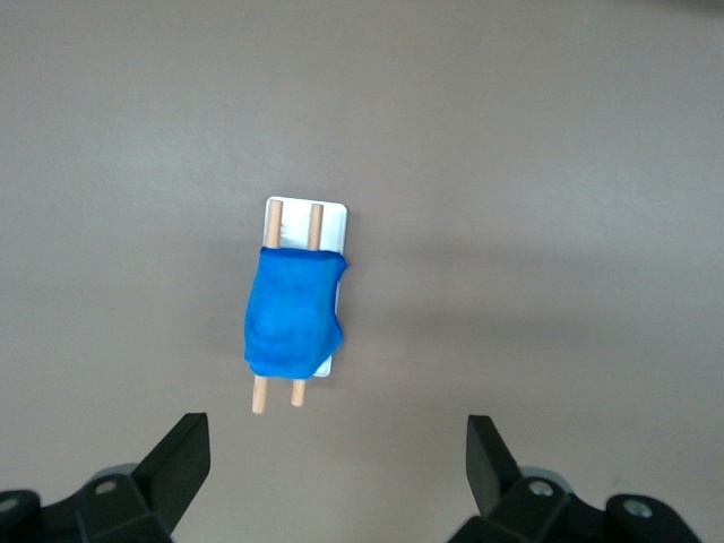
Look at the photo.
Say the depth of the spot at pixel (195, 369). 623 mm.
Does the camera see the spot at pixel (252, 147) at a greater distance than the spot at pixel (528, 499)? Yep.
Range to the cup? I can't tell, because I don't see any cup.
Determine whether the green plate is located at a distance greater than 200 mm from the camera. I don't see any green plate in this image.
